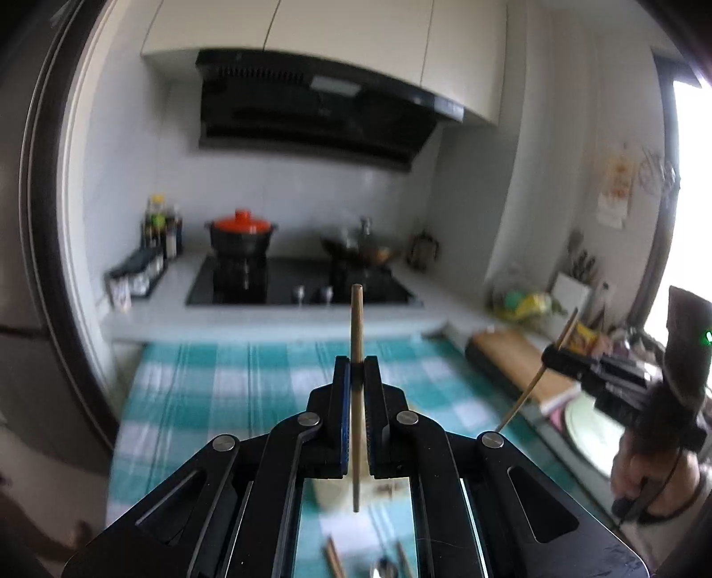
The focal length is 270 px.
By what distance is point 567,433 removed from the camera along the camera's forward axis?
0.41 m

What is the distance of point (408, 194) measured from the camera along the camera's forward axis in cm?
124.7

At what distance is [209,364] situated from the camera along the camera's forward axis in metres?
0.56

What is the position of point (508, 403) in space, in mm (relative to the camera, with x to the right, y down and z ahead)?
(404, 286, 596)

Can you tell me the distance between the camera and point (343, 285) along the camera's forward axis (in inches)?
37.40

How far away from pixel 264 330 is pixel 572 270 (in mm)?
1065

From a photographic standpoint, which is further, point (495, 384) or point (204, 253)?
point (204, 253)

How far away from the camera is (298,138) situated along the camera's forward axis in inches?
35.09

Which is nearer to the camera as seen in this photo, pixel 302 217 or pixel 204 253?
pixel 204 253

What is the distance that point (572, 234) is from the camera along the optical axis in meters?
0.81

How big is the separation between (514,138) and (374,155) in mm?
570

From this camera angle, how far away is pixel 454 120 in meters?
0.81

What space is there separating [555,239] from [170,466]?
128.0cm

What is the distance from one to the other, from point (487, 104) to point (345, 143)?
583 mm

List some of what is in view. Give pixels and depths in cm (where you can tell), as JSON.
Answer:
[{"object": "spoon", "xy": [383, 569]}, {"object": "thin chopstick", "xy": [525, 393]}, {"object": "teal checked cloth", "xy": [214, 391], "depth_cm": 48.9}, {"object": "wooden chopstick", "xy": [356, 320], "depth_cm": 14.1}]

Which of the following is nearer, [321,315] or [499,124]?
[321,315]

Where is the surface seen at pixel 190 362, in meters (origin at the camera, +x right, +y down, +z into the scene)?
(-0.376, 0.157, 0.540)

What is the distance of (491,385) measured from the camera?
0.66 metres
